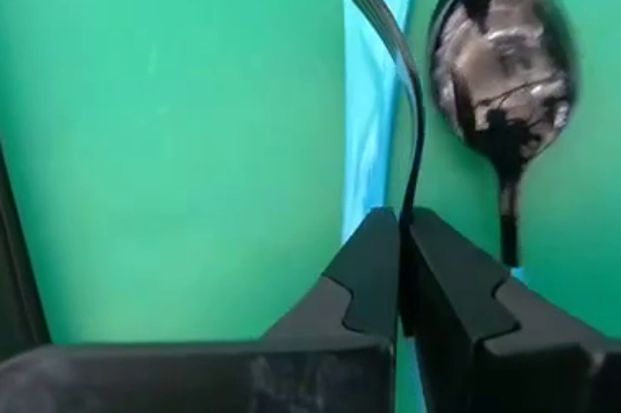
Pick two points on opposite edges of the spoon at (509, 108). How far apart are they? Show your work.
Real size ≈ 3.0 cm
Endpoints: (456, 132), (577, 78)
Size in pixels = √((577 − 456)² + (132 − 78)²) = 133 px
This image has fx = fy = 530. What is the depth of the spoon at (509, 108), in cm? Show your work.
Distance = focal length × real size ÷ size in pixels = 530 × 3.0 ÷ 133 = 12.0 cm
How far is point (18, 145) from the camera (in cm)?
14.2
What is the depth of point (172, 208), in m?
0.136
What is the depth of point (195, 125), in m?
0.138
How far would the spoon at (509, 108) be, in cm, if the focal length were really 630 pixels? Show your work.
Distance = focal length × real size ÷ size in pixels = 630 × 3.0 ÷ 133 = 14.2 cm
